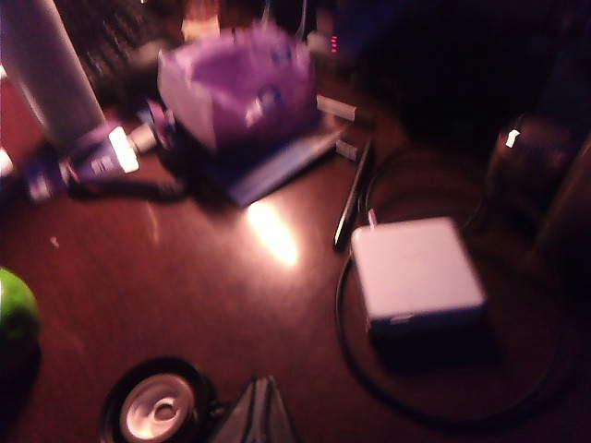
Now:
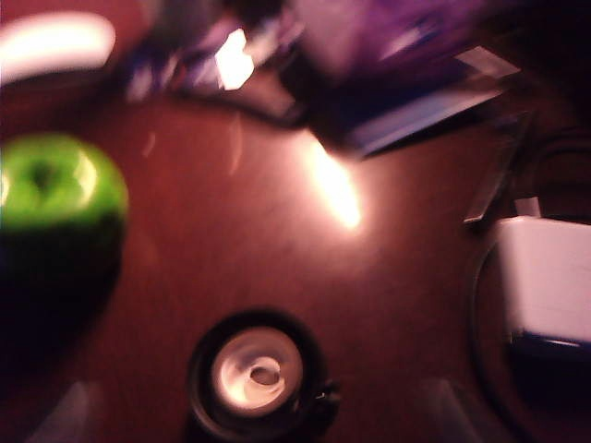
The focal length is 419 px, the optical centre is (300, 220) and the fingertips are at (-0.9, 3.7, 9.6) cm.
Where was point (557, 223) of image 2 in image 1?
[386, 226]
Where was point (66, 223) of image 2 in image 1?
out of view
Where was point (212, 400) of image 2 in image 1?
[123, 442]
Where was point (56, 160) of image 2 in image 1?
out of view
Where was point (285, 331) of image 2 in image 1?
[177, 370]
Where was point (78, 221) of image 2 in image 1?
out of view
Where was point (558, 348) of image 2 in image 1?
[400, 323]
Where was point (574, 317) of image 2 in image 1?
[407, 295]
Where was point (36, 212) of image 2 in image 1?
out of view
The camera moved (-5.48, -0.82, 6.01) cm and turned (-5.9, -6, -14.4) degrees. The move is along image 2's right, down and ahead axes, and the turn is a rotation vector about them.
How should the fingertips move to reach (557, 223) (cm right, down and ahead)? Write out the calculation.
Same point in image 1: (386, 226)
Lens distortion: small
Corrected for the turn = (386, 226) rotated by (5.9, 6, 14.4) degrees = (434, 210)
Parallax in x = 434 − 557 = -123 px
Pixels from centre = 434 − 300 = 134 px
Depth = (focal length × move right − pixels from centre × move ahead) / parallax = (419 × (-5.48) − 134 × 6.01) / (-123) = (-2296.12 − 805.34) / (-123) = -3101.46 / (-123) = 25.2 cm
Right of the camera ≈ 15.3 cm
Down from the camera ≈ 0.2 cm
From the fingertips = (right, down, depth) − fingertips = (15.3, 0.2, 25.2) − (-0.9, 3.7, 9.6) = (16.2, -3.5, 15.6) cm
Between the fingers? no
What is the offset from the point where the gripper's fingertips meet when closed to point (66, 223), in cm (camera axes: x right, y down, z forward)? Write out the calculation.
Same point in image 1: out of view, so can't triangulate
Depth by eye ≈ 20.9 cm
Right of the camera = (x − centre x) × depth / focal length = (66 − 300) × 20.9 / 419 = -11.7 cm
Down from the camera = (y − centre y) × depth / focal length = (223 − 220) × 20.9 / 419 = 0.1 cm
From the fingertips = (right, down, depth) − fingertips = (-11.7, 0.1, 20.9) − (-0.9, 3.7, 9.6) = (-10.8, -3.6, 11.3) cm
Between the fingers? no
